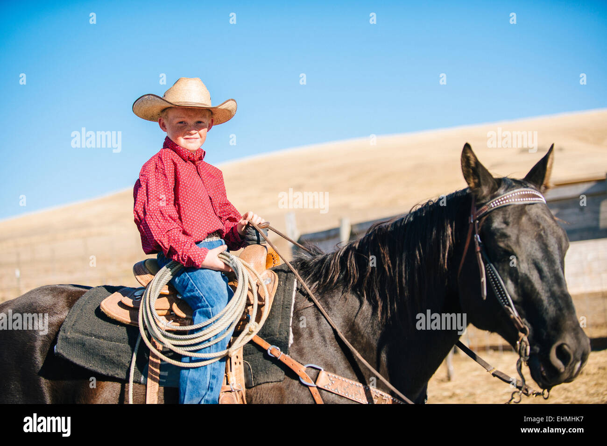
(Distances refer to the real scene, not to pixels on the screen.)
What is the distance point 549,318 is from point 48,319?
2.89m

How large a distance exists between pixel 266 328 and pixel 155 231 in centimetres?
85

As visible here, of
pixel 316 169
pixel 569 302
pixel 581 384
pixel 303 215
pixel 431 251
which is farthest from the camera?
pixel 316 169

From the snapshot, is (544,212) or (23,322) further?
(23,322)

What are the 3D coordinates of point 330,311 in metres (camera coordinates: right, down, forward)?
(0.17, 0.55, 2.67)

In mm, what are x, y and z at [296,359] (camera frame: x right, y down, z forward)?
(-42, 795, 2512)

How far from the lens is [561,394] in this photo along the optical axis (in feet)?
17.6

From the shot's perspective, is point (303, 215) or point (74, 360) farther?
point (303, 215)

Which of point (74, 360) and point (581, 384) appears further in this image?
point (581, 384)

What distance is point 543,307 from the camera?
2146 millimetres

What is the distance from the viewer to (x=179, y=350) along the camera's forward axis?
236cm

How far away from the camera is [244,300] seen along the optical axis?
2.46 meters

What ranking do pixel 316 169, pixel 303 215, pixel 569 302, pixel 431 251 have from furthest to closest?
pixel 316 169
pixel 303 215
pixel 431 251
pixel 569 302

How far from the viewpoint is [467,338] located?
22.5ft

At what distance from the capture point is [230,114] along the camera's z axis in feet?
10.5

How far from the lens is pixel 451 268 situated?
8.11 ft

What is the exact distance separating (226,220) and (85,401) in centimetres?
144

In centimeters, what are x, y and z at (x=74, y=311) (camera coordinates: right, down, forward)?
(-144, 55, 271)

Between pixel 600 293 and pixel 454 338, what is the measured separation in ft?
18.2

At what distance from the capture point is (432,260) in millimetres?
2516

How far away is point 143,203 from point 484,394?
5.19 meters

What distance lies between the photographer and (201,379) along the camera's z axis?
238 cm
